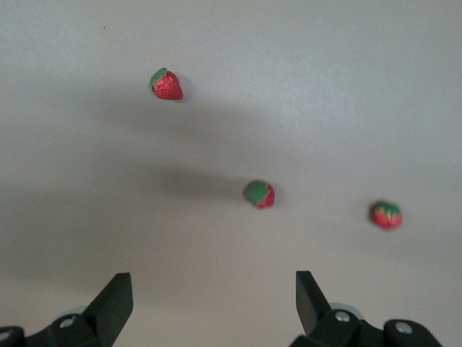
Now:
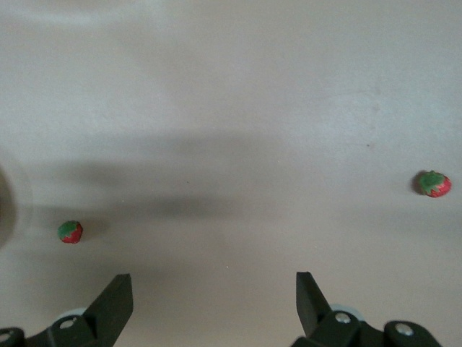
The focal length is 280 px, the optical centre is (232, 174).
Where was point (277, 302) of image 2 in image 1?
[5, 203]
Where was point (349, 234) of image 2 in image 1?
[82, 133]
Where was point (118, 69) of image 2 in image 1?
out of view
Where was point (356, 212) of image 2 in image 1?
[90, 107]
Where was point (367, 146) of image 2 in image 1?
[102, 27]
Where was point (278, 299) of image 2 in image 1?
[6, 200]
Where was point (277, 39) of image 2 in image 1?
out of view
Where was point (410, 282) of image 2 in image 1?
[146, 196]
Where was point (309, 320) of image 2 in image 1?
on the gripper
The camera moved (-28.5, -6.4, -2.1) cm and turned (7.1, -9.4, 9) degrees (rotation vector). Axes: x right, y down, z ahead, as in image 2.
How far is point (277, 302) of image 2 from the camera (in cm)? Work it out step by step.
Match in image 1: (5, 203)
Lens distortion: small
With the camera's turn undone = (5, 203) rotated by (-7.1, 9.4, -9) degrees = (77, 263)
Shift in x = 77 - 277 = -200 px
Pixels from centre = 77 - 232 = -155 px
Depth = (focal length · move right - pixels from centre · move ahead) / shift = (280 · (-28.5) - (-155) · (-2.1)) / (-200) = (-7980 - 325.5) / (-200) = -8305.5 / (-200) = 41.5 cm
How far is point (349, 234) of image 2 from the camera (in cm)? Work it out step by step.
Match in image 1: (82, 133)
Lens distortion: small
With the camera's turn undone = (82, 133) rotated by (-7.1, 9.4, -9) degrees = (136, 188)
Shift in x = 136 - 349 = -213 px
Pixels from centre = 136 - 232 = -96 px
Depth = (focal length · move right - pixels from centre · move ahead) / shift = (280 · (-28.5) - (-96) · (-2.1)) / (-213) = (-7980 - 201.6) / (-213) = -8181.6 / (-213) = 38.4 cm
